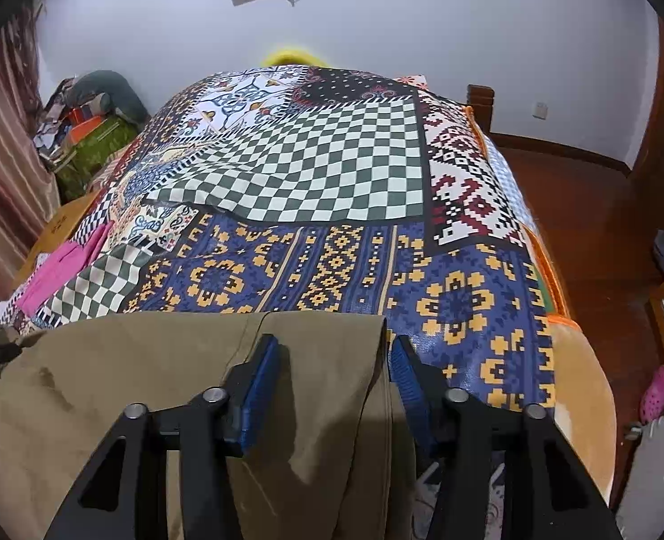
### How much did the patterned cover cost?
Can't tell from the photo.

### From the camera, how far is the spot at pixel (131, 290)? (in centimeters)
17.9

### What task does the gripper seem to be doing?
It seems to be handling or folding a piece of brown cloth on a bed.

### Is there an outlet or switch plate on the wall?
Yes, there is a small plate on the wall to the right.

